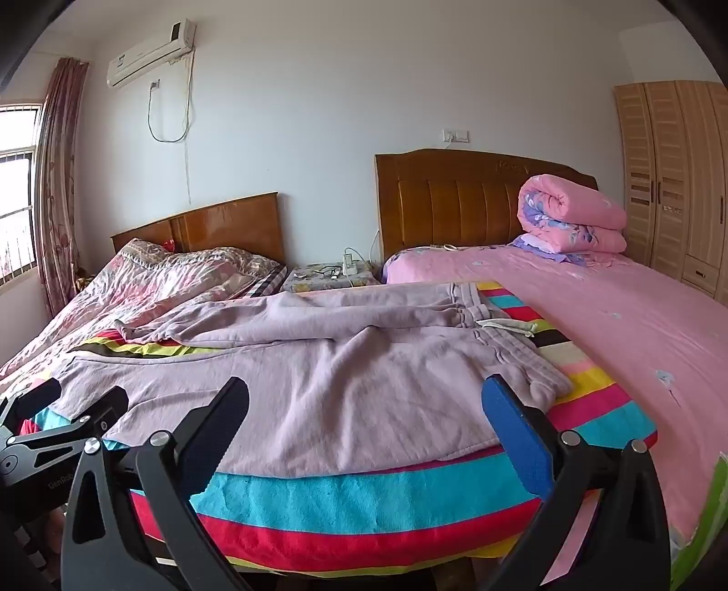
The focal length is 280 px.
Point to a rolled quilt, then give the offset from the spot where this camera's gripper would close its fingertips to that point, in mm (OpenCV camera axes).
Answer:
(573, 214), offset (1043, -473, 948)

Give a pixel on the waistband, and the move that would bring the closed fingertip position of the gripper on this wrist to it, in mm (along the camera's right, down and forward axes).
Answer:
(514, 359), offset (192, 40, 194)

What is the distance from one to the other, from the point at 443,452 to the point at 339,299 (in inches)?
12.49

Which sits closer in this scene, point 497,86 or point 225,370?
point 225,370

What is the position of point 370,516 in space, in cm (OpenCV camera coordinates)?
(0.4, 17.9, 18.3)

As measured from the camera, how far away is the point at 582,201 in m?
1.057

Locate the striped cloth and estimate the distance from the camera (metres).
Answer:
[364, 496], 0.200 metres

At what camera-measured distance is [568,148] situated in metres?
1.542

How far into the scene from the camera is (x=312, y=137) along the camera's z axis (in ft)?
4.869

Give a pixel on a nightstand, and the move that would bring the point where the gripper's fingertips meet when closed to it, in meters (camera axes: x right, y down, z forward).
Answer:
(328,275), offset (-0.202, -0.172, 1.362)

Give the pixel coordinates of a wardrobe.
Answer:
[669,177]

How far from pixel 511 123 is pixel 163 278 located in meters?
2.469

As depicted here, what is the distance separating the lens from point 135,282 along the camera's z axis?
50.29 inches

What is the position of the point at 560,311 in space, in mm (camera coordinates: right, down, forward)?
(568, 29, 678)

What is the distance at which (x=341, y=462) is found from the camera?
21.8cm

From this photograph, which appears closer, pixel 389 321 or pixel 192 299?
pixel 389 321

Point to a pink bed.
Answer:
(614, 309)

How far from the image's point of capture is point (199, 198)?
1.555 meters

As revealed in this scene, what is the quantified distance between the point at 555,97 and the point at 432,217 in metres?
1.604

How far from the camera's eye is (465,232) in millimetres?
1563

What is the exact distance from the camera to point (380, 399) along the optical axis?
0.270 meters

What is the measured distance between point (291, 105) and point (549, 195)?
1.603 metres
